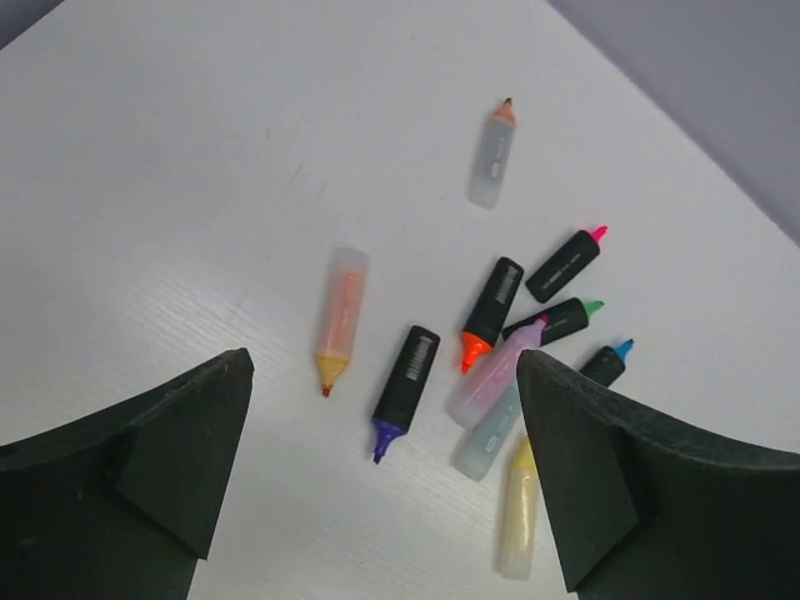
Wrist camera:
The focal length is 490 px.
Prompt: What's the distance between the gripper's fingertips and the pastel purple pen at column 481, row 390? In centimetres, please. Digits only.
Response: 22.0

